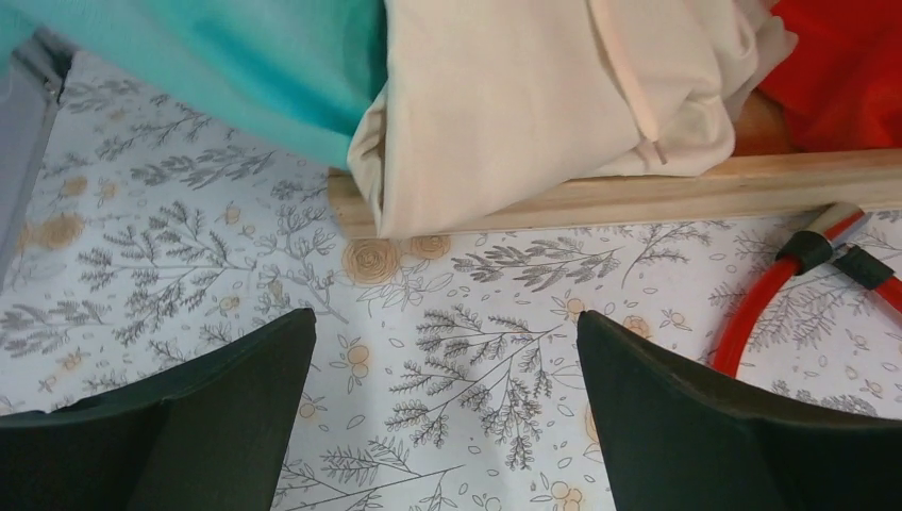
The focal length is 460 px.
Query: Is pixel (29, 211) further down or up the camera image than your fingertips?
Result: up
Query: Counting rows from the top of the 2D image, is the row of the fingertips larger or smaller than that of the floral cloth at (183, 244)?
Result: larger
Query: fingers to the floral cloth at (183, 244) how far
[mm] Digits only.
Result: 248
